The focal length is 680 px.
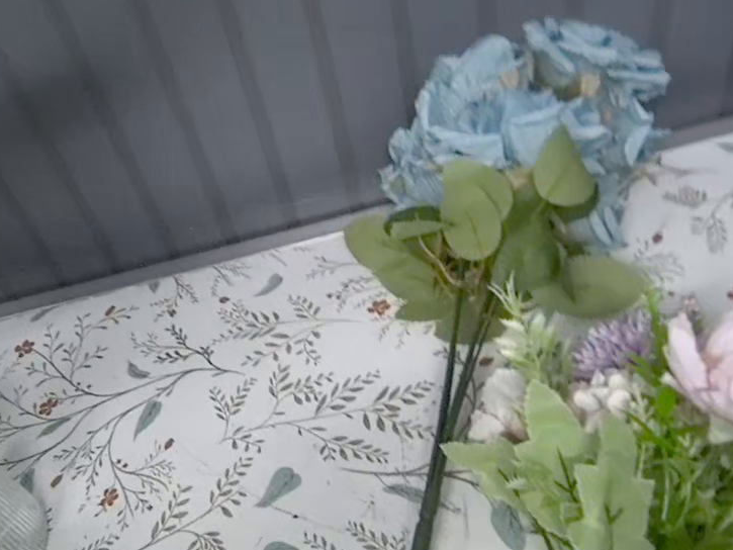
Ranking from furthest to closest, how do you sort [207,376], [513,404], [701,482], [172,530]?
[207,376] → [172,530] → [513,404] → [701,482]

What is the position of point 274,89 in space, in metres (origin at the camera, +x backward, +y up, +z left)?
(-0.511, 0.128, 0.073)

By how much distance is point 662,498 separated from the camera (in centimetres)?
28.1

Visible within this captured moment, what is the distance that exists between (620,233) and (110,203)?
1.267 ft

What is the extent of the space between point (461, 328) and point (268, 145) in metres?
0.208

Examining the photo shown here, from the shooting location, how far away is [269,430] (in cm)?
43.4

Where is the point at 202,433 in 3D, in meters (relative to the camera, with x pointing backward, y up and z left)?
(-0.441, -0.100, 0.113)

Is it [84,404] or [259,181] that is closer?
[84,404]

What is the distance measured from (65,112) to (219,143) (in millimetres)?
120

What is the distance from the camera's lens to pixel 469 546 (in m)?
0.363

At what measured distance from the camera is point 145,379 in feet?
1.582

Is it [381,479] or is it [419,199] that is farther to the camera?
[419,199]

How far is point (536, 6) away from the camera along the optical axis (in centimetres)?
50.2

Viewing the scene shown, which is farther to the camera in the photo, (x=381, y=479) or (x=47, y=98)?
(x=47, y=98)

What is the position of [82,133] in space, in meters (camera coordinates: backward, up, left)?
(-0.512, 0.104, 0.226)

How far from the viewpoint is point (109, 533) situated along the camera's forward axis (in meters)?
0.400

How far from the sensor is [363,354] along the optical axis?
0.462 m

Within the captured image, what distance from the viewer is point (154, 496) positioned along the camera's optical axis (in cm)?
41.3

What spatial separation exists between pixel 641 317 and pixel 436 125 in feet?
0.591

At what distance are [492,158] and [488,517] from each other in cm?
18.9

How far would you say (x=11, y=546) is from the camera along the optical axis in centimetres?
36.9

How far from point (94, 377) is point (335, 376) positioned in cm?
19.1

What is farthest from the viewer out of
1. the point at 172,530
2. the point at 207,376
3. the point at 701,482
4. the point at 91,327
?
the point at 91,327
